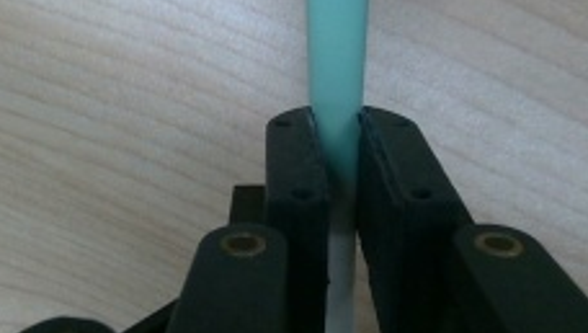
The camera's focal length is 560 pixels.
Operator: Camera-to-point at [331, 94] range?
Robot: 9 centimetres
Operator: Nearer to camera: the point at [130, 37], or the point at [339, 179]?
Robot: The point at [339, 179]
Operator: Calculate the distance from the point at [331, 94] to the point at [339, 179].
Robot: 2 centimetres
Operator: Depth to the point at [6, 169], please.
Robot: 14 centimetres
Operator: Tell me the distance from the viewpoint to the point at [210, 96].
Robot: 14 centimetres
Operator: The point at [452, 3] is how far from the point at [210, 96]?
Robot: 6 centimetres
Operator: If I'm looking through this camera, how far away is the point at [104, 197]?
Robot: 14 centimetres
